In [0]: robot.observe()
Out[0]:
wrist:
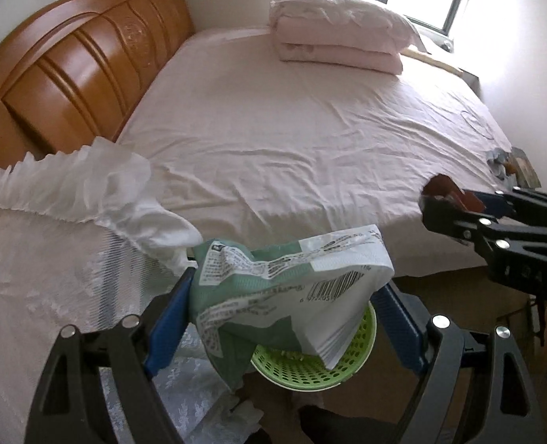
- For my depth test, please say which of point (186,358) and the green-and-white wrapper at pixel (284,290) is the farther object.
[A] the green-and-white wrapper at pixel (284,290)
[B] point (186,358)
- [B]
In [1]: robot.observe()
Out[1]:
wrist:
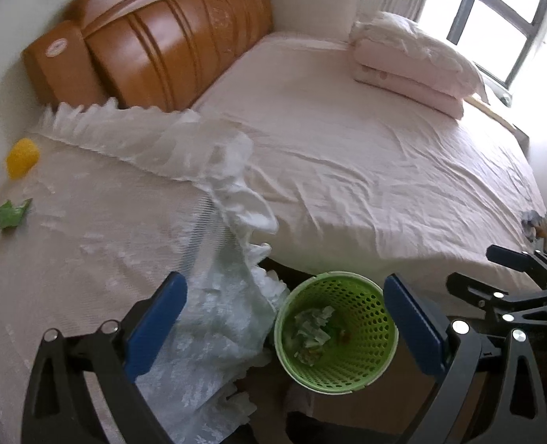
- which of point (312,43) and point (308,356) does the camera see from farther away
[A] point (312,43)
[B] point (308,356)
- [A]
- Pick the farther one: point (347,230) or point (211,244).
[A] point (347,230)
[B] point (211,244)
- [A]
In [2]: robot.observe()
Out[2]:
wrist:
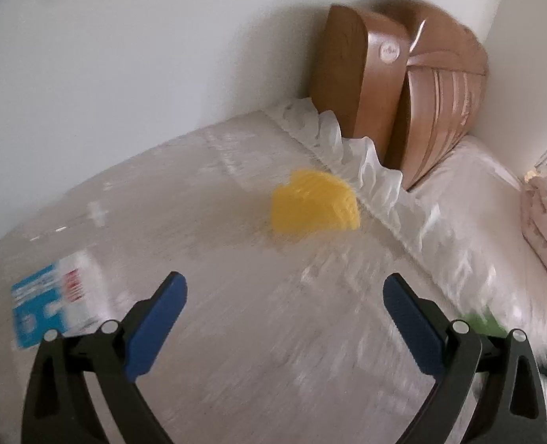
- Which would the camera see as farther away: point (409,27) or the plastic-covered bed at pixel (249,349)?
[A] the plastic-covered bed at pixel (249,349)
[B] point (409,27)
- [B]
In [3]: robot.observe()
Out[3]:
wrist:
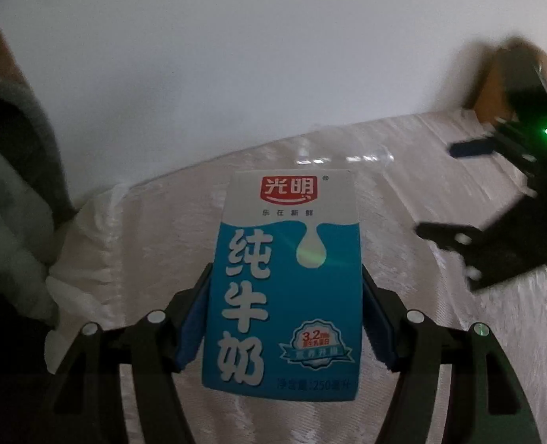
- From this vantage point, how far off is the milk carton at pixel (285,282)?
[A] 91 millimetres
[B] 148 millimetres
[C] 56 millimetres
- [A]
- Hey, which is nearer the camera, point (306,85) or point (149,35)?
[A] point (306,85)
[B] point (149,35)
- [B]
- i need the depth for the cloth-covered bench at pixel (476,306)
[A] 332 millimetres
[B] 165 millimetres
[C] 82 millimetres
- [B]
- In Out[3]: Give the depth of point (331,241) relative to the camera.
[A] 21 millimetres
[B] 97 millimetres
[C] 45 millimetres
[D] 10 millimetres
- [B]
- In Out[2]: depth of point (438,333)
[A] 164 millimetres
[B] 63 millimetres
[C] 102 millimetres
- [B]
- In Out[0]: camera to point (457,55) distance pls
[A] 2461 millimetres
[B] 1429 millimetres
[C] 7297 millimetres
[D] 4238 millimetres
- [B]
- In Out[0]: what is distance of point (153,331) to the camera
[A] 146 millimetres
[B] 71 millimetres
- [B]
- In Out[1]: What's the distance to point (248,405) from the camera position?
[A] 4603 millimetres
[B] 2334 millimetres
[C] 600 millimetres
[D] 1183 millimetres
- [C]
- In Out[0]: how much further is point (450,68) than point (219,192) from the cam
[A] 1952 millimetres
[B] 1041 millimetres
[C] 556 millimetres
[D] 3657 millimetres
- [C]
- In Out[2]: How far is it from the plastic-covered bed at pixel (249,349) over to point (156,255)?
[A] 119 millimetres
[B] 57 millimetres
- [A]
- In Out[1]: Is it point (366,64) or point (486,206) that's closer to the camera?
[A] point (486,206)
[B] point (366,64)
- [A]
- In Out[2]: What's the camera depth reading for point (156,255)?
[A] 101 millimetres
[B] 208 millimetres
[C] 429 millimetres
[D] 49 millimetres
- [B]
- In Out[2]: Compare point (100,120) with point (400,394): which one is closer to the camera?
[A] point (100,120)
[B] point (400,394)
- [B]
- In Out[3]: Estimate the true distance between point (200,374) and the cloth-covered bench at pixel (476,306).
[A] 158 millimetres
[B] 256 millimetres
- [B]
